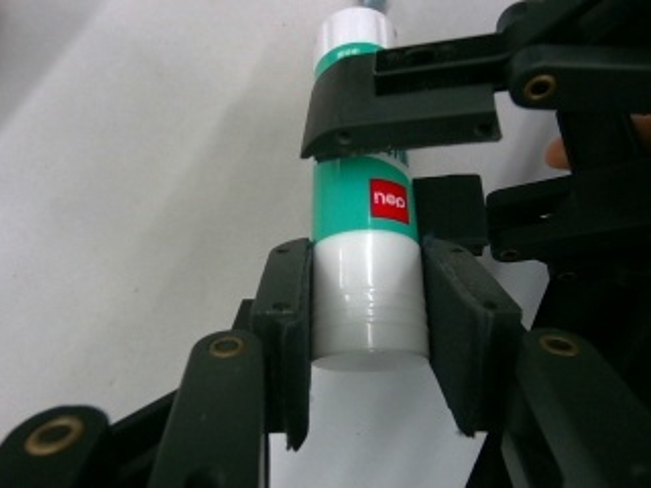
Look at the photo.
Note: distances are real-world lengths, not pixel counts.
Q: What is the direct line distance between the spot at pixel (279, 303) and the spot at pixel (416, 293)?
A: I get 2.7 cm.
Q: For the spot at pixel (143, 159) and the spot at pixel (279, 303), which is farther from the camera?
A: The spot at pixel (143, 159), it's more distant.
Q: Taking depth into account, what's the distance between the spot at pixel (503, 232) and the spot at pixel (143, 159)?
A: I'd say 14.0 cm.
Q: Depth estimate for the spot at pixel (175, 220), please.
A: Its depth is about 17.5 cm.
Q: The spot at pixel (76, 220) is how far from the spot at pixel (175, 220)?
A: Best guess: 3.8 cm.
